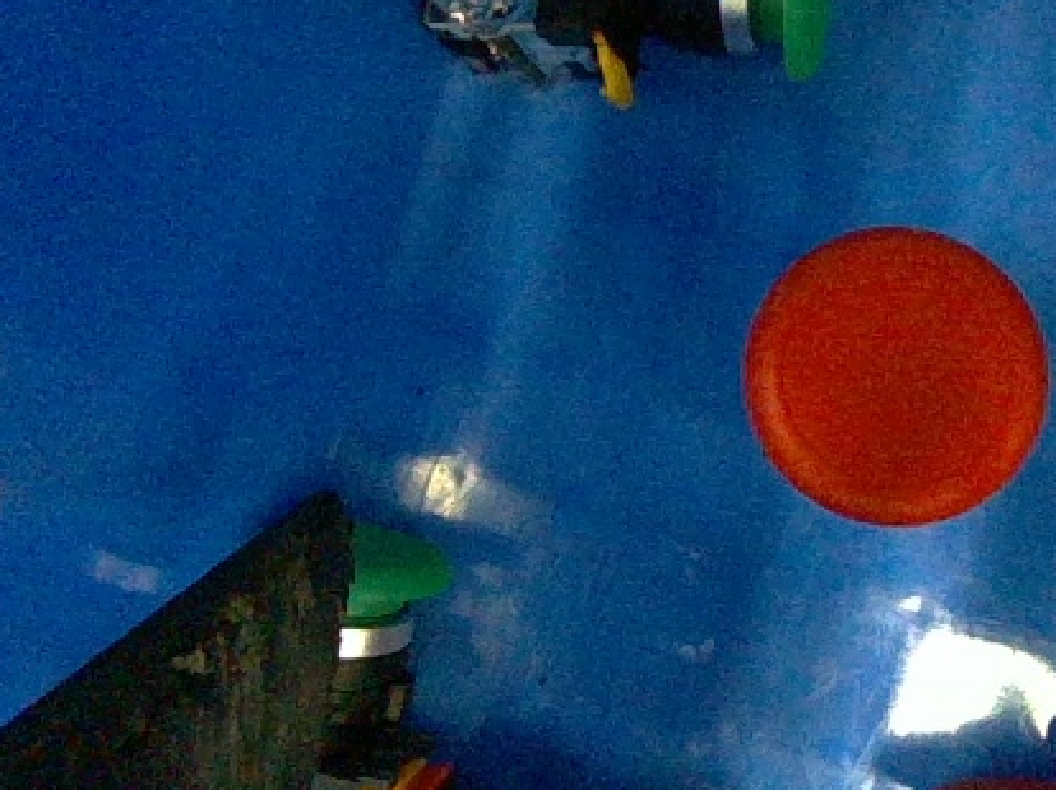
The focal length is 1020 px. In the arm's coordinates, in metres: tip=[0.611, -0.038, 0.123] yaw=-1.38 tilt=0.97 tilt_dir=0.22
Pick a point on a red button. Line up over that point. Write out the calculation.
Red button: at (899, 373)
Spot straight below the gripper: (722, 652)
Error right in the image ≈ 0.018 m
Error up in the image ≈ 0.022 m
Image right, in the arm's axes = (cos(yaw), sin(yaw)) = (cos(-1.38), sin(-1.38)) = (0.190, -0.982)
Image up, in the arm's axes = (-sin(yaw), cos(yaw)) = (0.982, 0.190)
Move = error right × image right + error up × image up = 0.018 × (0.190, -0.982) + 0.022 × (0.982, 0.190) = (0.025, -0.013) m
Goal = tip + move = (0.611, -0.038) + (0.025, -0.013) = (0.636, -0.051) m
Length of the move = √(0.025² + (-0.013)²) = 0.028 m
Already lined up (within 0.02 m)? 0.028 ≥ 0.02, so no
